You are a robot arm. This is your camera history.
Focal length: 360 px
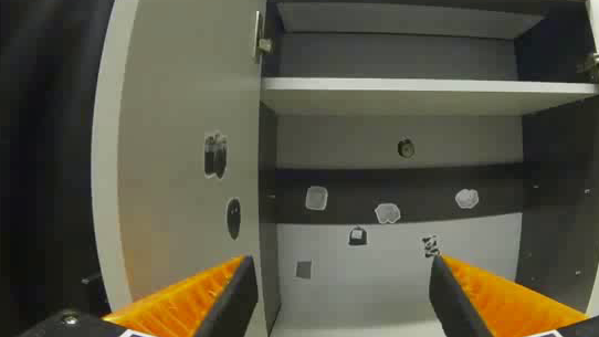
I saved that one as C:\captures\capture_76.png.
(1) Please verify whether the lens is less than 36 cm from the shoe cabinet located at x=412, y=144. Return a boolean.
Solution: false
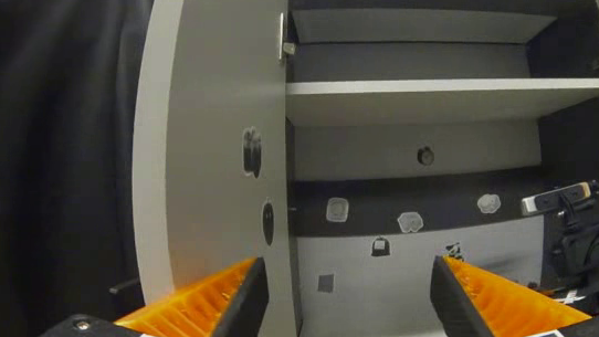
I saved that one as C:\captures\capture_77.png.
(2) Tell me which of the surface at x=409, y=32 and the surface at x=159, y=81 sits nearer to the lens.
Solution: the surface at x=159, y=81
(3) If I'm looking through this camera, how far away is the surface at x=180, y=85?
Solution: 13.0 cm
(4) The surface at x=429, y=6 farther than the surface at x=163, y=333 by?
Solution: 33.1 cm
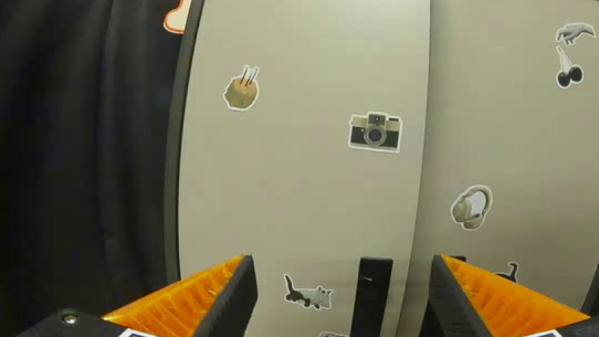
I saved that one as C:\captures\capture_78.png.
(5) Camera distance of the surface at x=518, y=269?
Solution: 31.4 cm
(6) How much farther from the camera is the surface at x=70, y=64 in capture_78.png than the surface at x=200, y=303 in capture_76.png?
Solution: 51.7 cm
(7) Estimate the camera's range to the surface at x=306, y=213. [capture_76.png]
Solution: 62.7 cm
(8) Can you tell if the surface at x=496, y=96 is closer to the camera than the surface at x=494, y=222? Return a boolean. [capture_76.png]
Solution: true
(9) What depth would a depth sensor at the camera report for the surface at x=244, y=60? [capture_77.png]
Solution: 21.4 cm
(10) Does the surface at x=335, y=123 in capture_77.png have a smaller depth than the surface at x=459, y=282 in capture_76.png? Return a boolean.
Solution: false
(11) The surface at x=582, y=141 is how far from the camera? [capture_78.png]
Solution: 28.7 cm
